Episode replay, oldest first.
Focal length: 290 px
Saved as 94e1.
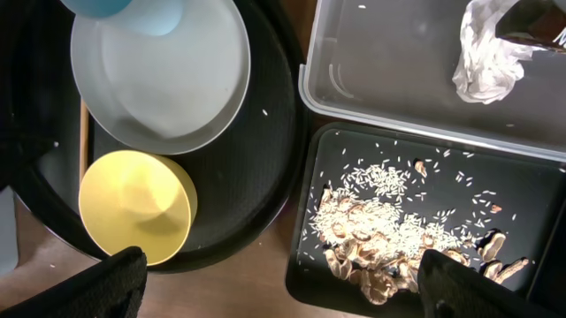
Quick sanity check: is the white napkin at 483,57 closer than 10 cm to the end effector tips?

no

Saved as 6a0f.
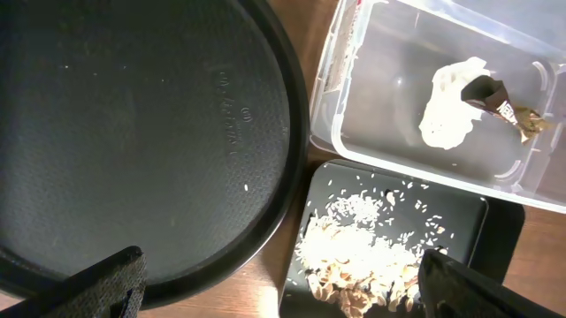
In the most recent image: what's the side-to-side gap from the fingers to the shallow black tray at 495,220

With respect to the gripper tips, the lateral displacement of the shallow black tray at 495,220 is 27.0 cm right.

